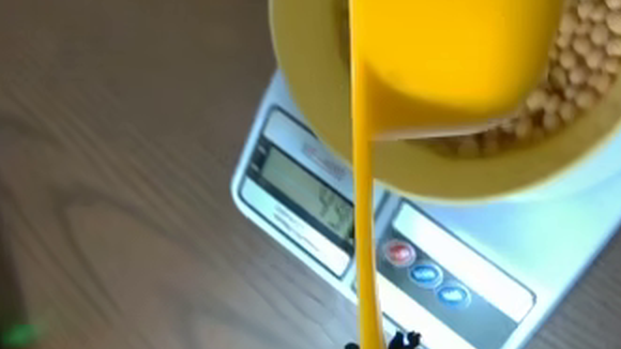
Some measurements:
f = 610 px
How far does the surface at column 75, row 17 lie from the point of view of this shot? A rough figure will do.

About 36cm

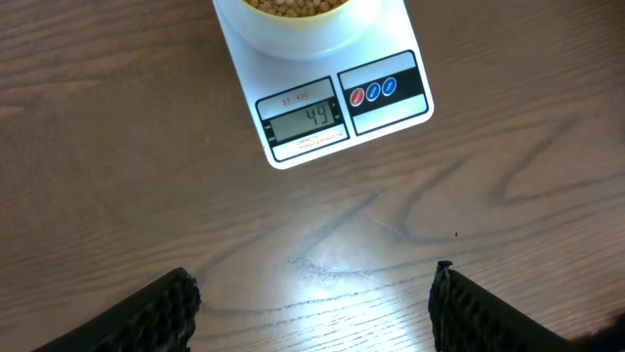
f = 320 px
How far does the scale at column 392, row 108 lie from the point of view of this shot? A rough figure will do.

About 27cm

